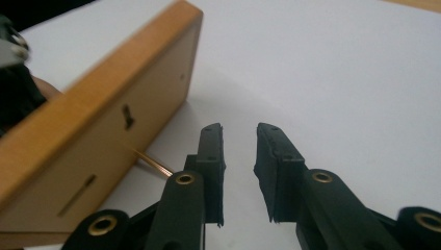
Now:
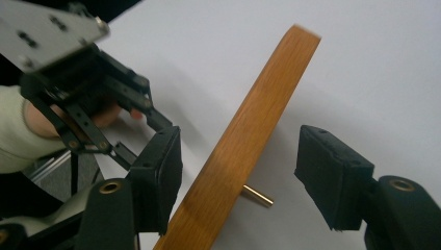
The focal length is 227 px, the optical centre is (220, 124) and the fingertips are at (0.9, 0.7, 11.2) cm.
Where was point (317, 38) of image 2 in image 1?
[198, 9]
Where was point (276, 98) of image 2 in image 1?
[154, 39]
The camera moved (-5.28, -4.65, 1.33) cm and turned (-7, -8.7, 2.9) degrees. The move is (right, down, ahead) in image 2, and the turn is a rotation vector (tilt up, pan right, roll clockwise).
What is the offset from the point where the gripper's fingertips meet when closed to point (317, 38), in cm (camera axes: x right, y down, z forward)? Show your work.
Match in image 1: (198, 9)
Lens distortion: small
With the camera's turn undone = (198, 9) rotated by (7, 8.7, -2.9) degrees = (225, -27)
Parallax in x = 225 - 317 = -92 px
Pixels from centre = 225 - 220 = 5 px
Depth = (focal length * move right - pixels from centre * move ahead) / parallax = (227 * (-5.28) - 5 * 1.33) / (-92) = (-1198.56 - 6.65) / (-92) = -1205.21 / (-92) = 13.1 cm
Right of the camera = (x - centre x) * depth / focal length = (317 - 220) * 13.1 / 227 = 5.6 cm
Down from the camera = (y - centre y) * depth / focal length = (38 - 124) * 13.1 / 227 = -5.0 cm
Offset = (right, down, depth) - fingertips = (5.6, -5.0, 13.1) - (0.9, 0.7, 11.2) = (4.7, -5.7, 1.9) cm
Between the fingers? no
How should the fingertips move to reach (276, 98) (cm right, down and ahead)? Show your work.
Match in image 1: (154, 39)
Lens distortion: small
With the camera's turn undone = (154, 39) rotated by (7, 8.7, -2.9) degrees = (183, 12)
Parallax in x = 183 - 276 = -93 px
Pixels from centre = 183 - 220 = -37 px
Depth = (focal length * move right - pixels from centre * move ahead) / parallax = (227 * (-5.28) - (-37) * 1.33) / (-93) = (-1198.56 - (-49.21)) / (-93) = -1149.35 / (-93) = 12.4 cm
Right of the camera = (x - centre x) * depth / focal length = (276 - 220) * 12.4 / 227 = 3.1 cm
Down from the camera = (y - centre y) * depth / focal length = (98 - 124) * 12.4 / 227 = -1.4 cm
Offset = (right, down, depth) - fingertips = (3.1, -1.4, 12.4) - (0.9, 0.7, 11.2) = (2.2, -2.1, 1.2) cm
Between the fingers? no
